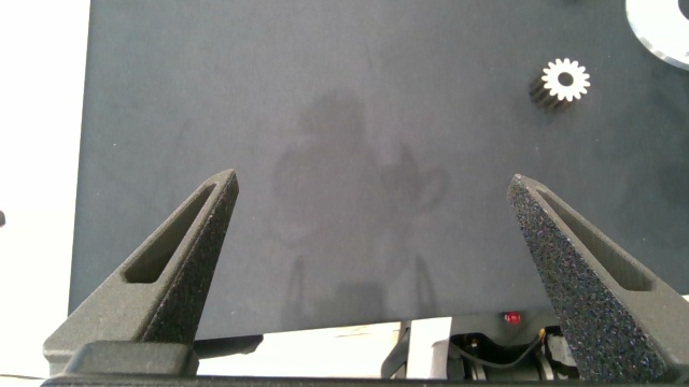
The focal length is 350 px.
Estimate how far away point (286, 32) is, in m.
0.36
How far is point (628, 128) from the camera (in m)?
0.33
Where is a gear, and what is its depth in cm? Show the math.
Pixel: (558, 87)
Edge pixels: (542, 71), (577, 99)
Size in the image = √((577 - 542)² + (99 - 71)²) = 45 px
Actual size ≈ 4.0 cm
Depth = focal length · actual size / size in the image = 350 · 4.0 / 45 = 31.1 cm
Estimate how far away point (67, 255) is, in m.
0.33
